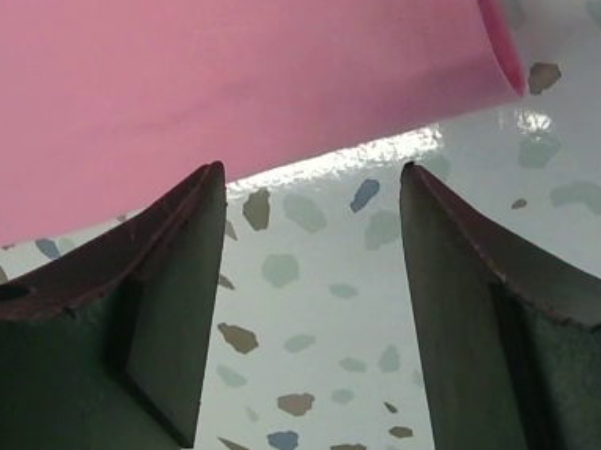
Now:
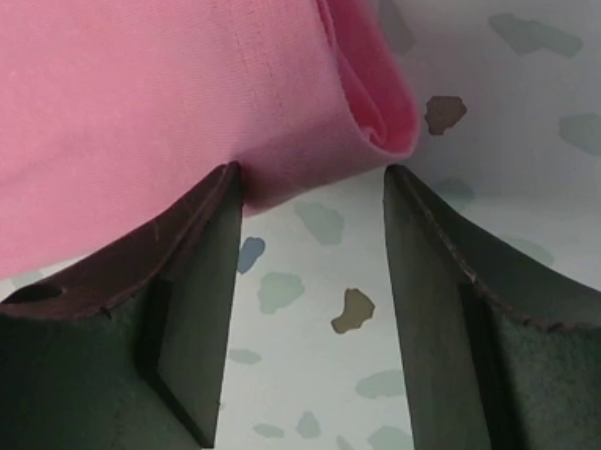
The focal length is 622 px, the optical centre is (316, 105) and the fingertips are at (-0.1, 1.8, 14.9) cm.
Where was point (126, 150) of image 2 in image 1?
[284, 95]
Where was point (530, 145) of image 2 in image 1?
out of view
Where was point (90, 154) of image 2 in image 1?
[246, 99]
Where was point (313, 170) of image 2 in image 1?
[455, 101]
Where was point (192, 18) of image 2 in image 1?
out of view
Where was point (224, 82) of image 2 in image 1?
[377, 40]
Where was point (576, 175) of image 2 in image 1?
out of view
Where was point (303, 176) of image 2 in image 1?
[445, 106]
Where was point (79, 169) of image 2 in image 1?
[234, 110]
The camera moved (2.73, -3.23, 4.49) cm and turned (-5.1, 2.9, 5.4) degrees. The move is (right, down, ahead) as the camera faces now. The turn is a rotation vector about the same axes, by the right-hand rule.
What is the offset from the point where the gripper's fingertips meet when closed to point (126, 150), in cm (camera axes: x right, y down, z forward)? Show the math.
In image 1: (284, 95)
Lens distortion: small
Corrected for the turn = (284, 95) rotated by (5.1, -2.9, -5.4) degrees = (249, 44)
Parallax in x = 249 − 126 = 123 px
Pixels from centre = 249 − 316 = -67 px
Depth = (focal length × move right − pixels from centre × move ahead) ÷ parallax = (622 × 2.73 − (-67) × 4.49) ÷ 123 = (1698.06 − (-300.83)) ÷ 123 = 1998.89 ÷ 123 = 16.3 cm
Right of the camera = (x − centre x) × depth ÷ focal length = (126 − 316) × 16.3 ÷ 622 = -5.0 cm
Down from the camera = (y − centre y) × depth ÷ focal length = (150 − 105) × 16.3 ÷ 622 = 1.2 cm
Offset = (right, down, depth) − fingertips = (-5.0, 1.2, 16.3) − (-0.1, 1.8, 14.9) = (-4.9, -0.6, 1.4) cm
Between the fingers? maybe
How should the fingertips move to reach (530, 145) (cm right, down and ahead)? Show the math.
In image 1: out of view, so can't triangulate
Depth by eye ≈ 13.7 cm
Right of the camera = (x − centre x) × depth ÷ focal length = (530 − 316) × 13.7 ÷ 622 = 4.7 cm
Down from the camera = (y − centre y) × depth ÷ focal length = (145 − 105) × 13.7 ÷ 622 = 0.9 cm
Offset = (right, down, depth) − fingertips = (4.7, 0.9, 13.7) − (-0.1, 1.8, 14.9) = (4.8, -0.9, -1.2) cm
Between the fingers? maybe
